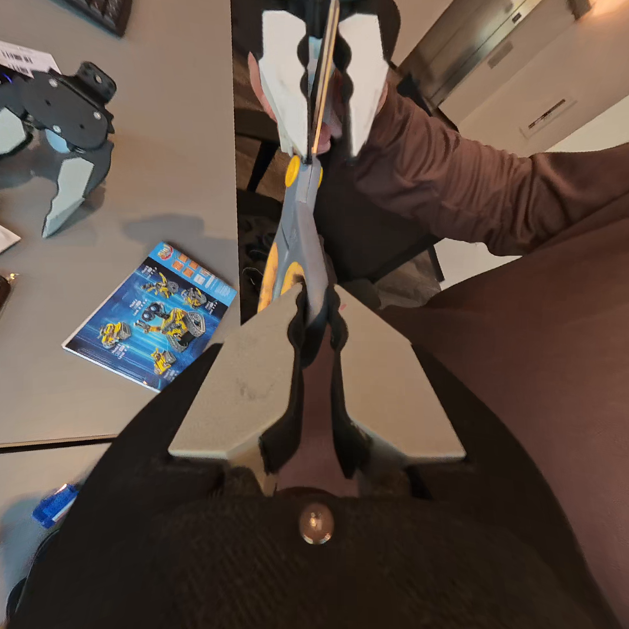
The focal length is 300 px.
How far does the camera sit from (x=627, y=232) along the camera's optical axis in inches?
9.39

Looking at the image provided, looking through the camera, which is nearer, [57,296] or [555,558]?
[555,558]

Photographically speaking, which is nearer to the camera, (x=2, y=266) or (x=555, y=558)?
(x=555, y=558)

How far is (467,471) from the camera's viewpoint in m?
0.06

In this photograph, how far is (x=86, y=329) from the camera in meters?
0.34

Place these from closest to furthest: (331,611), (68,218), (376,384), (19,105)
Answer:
1. (331,611)
2. (376,384)
3. (19,105)
4. (68,218)

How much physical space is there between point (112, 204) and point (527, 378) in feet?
1.70

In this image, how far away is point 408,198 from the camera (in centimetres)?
36.0

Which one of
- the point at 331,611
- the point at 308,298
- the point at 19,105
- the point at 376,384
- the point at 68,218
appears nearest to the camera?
the point at 331,611

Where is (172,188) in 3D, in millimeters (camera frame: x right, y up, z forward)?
(-227, 203, 486)

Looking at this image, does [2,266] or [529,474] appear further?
[2,266]

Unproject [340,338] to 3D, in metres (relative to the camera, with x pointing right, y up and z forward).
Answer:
(0.010, -0.009, 0.108)

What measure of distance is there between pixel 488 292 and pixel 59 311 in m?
0.46

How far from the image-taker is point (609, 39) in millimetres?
4105

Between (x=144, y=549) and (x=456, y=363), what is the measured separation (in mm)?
277

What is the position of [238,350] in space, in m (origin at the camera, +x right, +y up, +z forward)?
(-0.023, -0.011, 0.093)

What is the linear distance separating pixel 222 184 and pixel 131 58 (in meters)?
0.27

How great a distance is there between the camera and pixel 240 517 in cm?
5.1

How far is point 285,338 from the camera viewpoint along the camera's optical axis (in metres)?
0.10

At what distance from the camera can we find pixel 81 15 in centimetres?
51.3

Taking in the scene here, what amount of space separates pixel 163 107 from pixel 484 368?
659 millimetres

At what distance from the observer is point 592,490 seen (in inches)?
7.02

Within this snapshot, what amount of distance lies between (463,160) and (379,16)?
21.0cm
